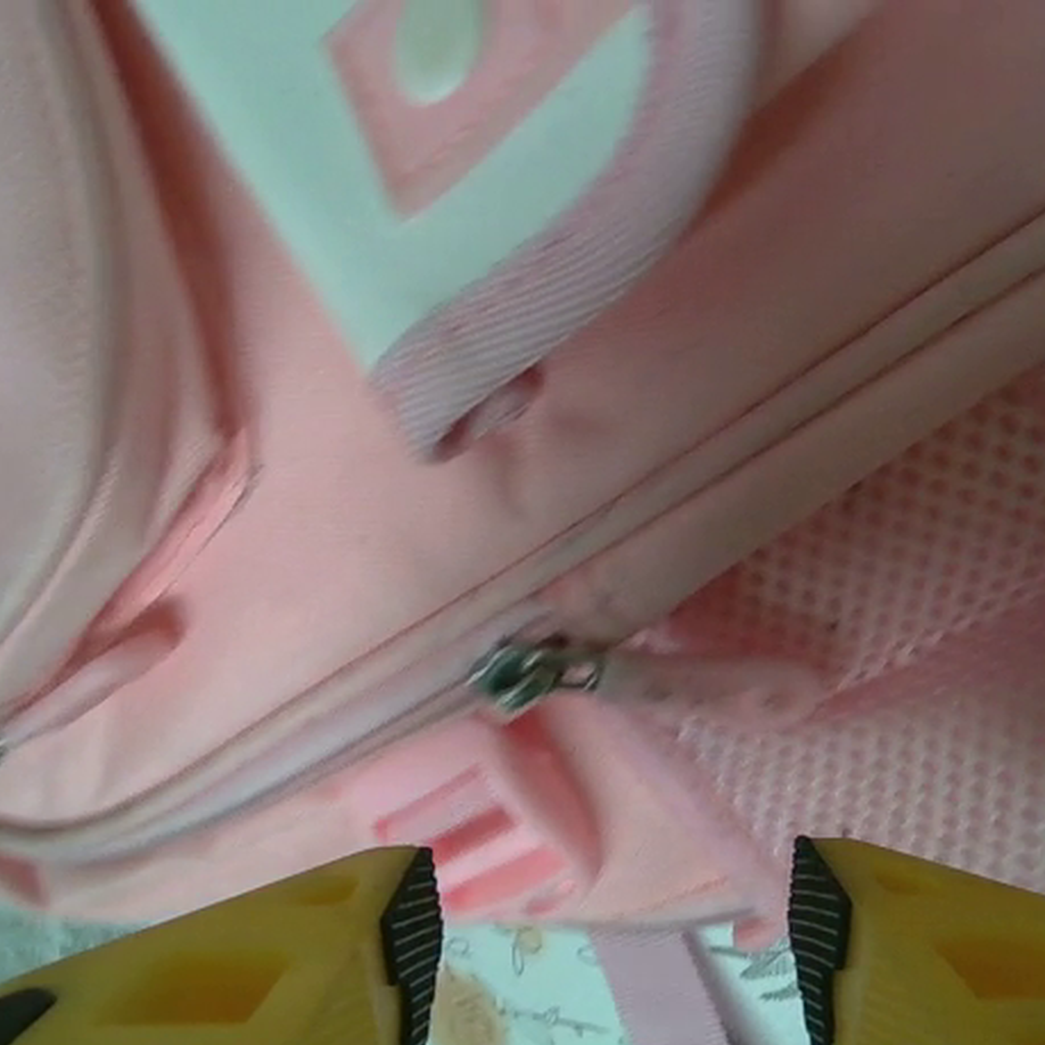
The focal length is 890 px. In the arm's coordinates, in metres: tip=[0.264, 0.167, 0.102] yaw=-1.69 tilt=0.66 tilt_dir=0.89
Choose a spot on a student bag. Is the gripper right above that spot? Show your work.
Student bag: at (779, 456)
Spot straight below the gripper: (768, 766)
Offset right in the picture ≈ 0.010 m
Offset up in the picture ≈ 0.043 m
Picture right, in the arm's axes = (cos(yaw), sin(yaw)) = (cos(-1.69), sin(-1.69)) = (-0.119, -0.993)
Picture up, in the arm's axes = (-sin(yaw), cos(yaw)) = (0.993, -0.119)
Move = offset right * picture right + offset up * picture up = 0.010 * (-0.119, -0.993) + 0.043 * (0.993, -0.119) = (0.042, -0.015) m
Goal = tip + move = (0.264, 0.167) + (0.042, -0.015) = (0.306, 0.152) m
Distance to move = sqrt(0.042^2 + (-0.015)^2) = 0.045 m
Lined up (within 0.02 m)? 0.045 >= 0.02, so no
